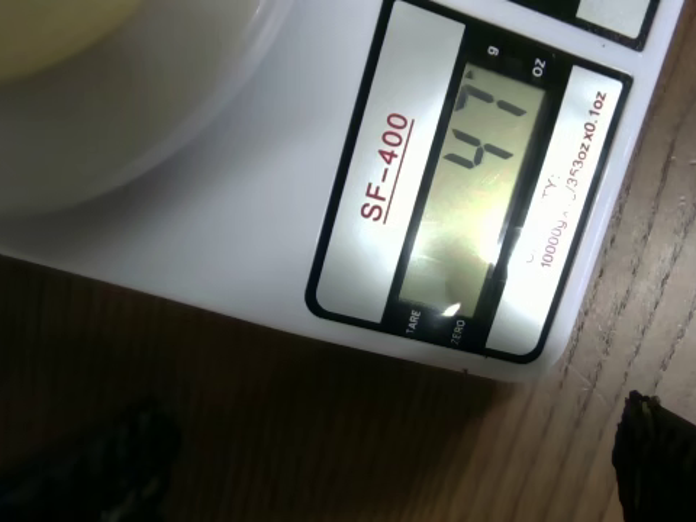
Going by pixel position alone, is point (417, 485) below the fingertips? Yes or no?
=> Yes
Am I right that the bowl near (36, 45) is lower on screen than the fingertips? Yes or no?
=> No
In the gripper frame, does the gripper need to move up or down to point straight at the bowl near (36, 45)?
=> up
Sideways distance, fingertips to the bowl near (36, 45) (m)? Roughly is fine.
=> 0.06 to the left
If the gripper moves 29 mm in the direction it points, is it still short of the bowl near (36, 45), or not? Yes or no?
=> No
